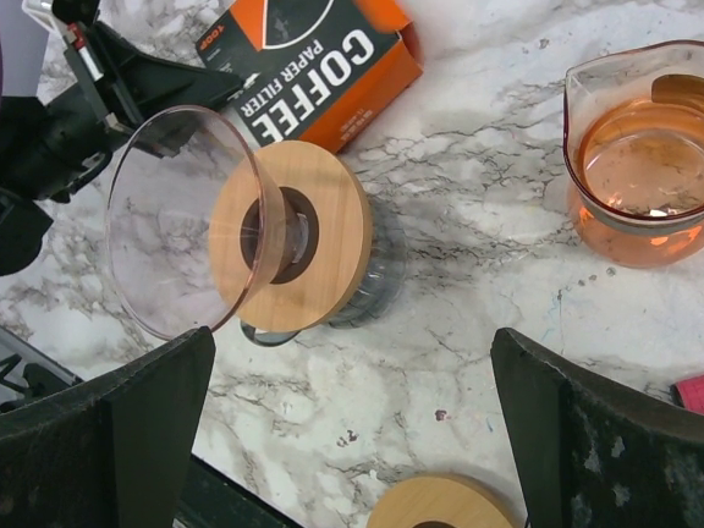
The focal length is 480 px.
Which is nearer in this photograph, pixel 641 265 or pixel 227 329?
pixel 641 265

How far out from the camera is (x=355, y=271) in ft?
0.898

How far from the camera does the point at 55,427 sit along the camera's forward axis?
78mm

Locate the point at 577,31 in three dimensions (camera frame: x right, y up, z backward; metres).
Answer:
(0.155, 0.160, -0.324)

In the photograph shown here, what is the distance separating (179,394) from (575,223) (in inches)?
10.89

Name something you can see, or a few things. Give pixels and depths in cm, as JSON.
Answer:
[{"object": "dripper", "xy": [280, 237], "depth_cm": 25.7}, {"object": "tabletop", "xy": [488, 298], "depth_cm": 34.0}]

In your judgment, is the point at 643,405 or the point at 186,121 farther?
the point at 186,121

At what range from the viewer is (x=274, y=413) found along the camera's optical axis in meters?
0.426

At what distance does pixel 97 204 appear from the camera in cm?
57.7

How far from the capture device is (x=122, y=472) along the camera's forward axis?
0.314 ft

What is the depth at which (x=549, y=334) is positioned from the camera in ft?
1.042

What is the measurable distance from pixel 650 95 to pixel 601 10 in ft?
0.449

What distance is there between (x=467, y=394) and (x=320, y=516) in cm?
16.9

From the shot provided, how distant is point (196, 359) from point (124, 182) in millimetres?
148

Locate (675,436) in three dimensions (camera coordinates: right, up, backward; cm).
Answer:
(4.3, -2.3, -6.1)

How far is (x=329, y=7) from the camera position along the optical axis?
1.181 feet

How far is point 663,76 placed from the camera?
0.669 ft

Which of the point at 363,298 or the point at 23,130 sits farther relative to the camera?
the point at 23,130
